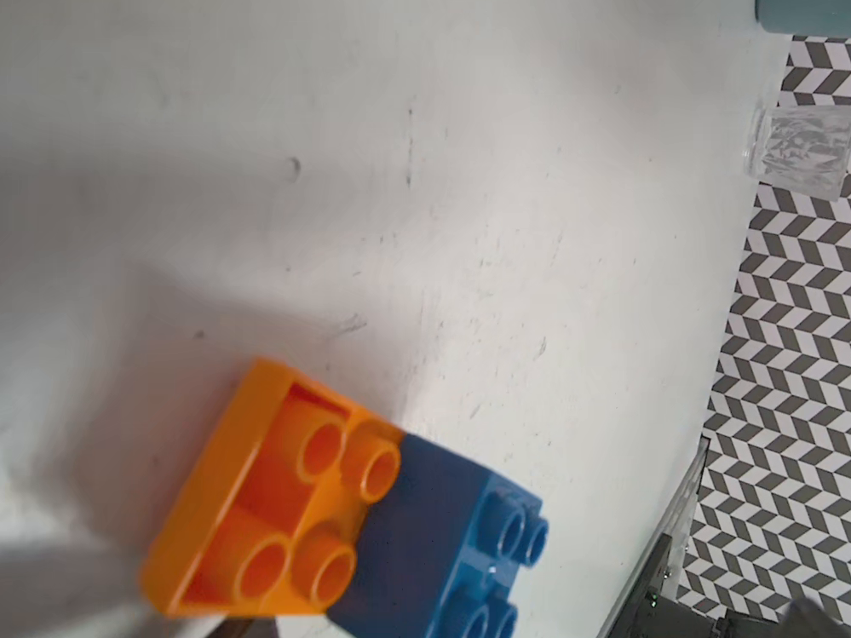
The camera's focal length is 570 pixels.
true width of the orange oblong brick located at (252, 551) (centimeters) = 3.0
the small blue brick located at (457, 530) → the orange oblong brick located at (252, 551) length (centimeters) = 3.6
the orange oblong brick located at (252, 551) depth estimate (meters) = 0.082
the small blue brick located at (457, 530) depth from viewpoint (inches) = 4.1
